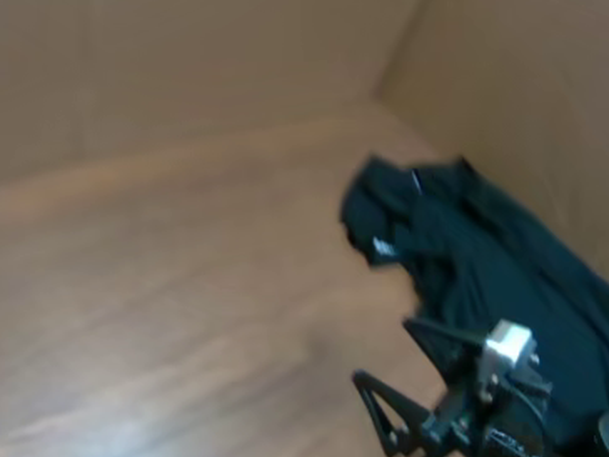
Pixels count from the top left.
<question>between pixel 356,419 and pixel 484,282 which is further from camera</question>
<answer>Pixel 484,282</answer>
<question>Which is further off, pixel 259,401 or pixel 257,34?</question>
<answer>Pixel 257,34</answer>
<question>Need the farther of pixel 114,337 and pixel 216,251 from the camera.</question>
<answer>Pixel 216,251</answer>
